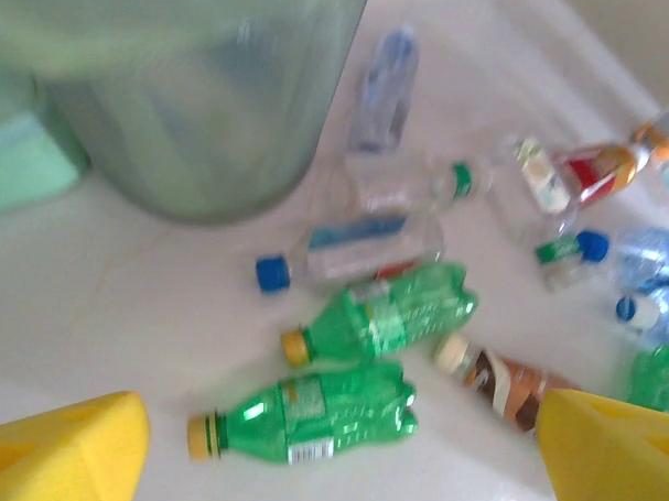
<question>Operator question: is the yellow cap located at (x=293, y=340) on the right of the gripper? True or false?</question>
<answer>false</answer>
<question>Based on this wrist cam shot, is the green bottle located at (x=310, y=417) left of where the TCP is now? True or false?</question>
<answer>true</answer>
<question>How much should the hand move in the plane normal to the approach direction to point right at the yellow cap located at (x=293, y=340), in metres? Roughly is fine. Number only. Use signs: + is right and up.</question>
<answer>[-0.03, -0.13]</answer>
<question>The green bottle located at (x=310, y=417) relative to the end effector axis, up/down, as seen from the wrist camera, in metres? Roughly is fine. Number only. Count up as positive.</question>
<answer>-0.15</answer>
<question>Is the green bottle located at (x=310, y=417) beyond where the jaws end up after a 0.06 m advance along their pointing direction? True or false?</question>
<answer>true</answer>
